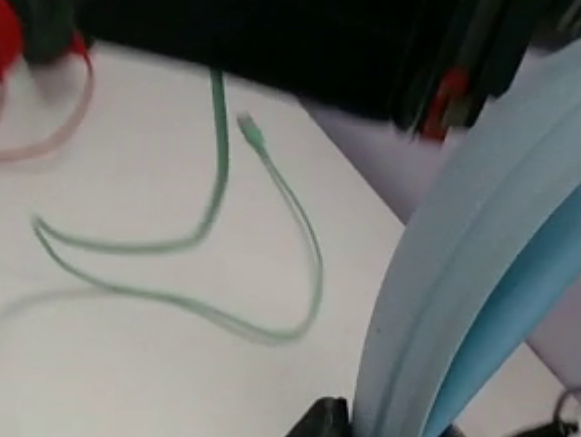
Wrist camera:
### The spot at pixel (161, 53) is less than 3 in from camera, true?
nope

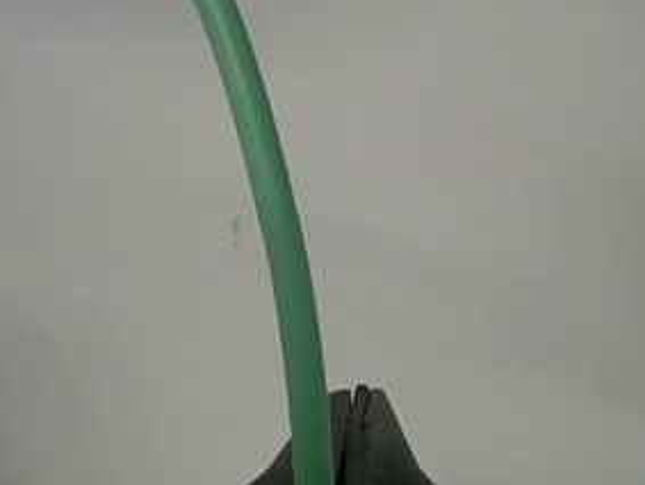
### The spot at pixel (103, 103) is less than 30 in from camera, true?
yep

